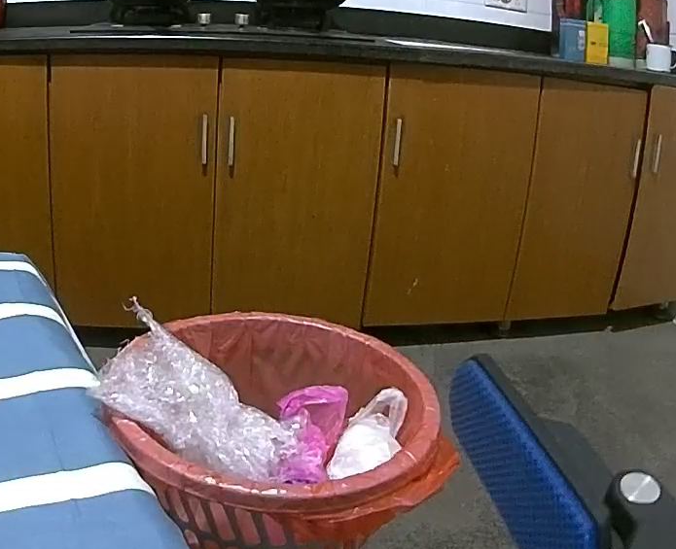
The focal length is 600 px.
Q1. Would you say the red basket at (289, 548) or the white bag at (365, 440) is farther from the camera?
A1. Looks like the white bag.

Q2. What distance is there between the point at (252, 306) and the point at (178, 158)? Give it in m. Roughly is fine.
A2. It comes to 0.40 m.

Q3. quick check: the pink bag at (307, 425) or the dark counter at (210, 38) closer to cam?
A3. Pretty sure it's the pink bag.

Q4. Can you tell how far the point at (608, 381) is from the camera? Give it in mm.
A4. Roughly 1455 mm.

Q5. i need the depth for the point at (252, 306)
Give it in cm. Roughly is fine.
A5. I'd say 143 cm.

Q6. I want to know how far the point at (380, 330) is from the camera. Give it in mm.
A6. 1578 mm from the camera.

